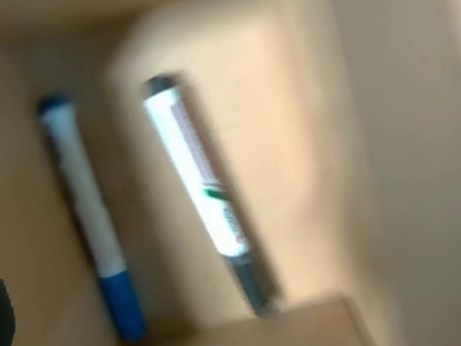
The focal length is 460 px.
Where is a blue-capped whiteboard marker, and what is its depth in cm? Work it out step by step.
Pixel: (56, 107)
Endpoints: (51, 97), (134, 341)
Span in the image = √((134 − 51)² + (341 − 97)²) = 258 px
Actual span ≈ 13.8 cm
Depth = focal length × actual span / span in the image = 460 × 13.8 / 258 = 24.6 cm
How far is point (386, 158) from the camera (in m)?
0.234
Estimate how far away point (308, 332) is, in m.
0.231
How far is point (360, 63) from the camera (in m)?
0.227
